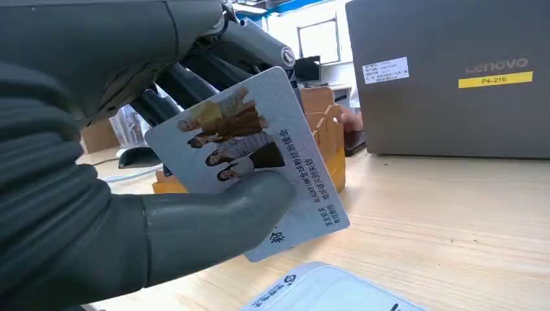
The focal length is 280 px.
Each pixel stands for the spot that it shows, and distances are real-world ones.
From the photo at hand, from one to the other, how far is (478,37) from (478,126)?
115 mm

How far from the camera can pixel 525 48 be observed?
0.321 metres

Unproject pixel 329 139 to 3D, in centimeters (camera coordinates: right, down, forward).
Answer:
(5.5, -2.4, 32.2)

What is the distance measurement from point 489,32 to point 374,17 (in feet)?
0.461

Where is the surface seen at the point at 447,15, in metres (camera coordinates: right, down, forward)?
(0.208, -0.182, 0.347)

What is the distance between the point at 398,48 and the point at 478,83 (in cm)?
11.2

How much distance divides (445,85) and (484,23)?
0.080 meters

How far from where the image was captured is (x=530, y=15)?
309 millimetres

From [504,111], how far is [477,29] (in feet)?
0.358

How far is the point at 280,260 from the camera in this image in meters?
0.242

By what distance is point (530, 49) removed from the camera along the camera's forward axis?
319 millimetres

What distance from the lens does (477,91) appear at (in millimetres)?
361

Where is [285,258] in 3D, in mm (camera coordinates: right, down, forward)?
(3, 86, 245)

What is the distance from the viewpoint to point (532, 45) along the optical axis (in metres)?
0.317

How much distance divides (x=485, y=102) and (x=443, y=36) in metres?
0.101

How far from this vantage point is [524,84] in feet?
1.096

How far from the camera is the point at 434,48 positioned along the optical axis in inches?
14.49

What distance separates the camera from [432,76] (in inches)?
15.03
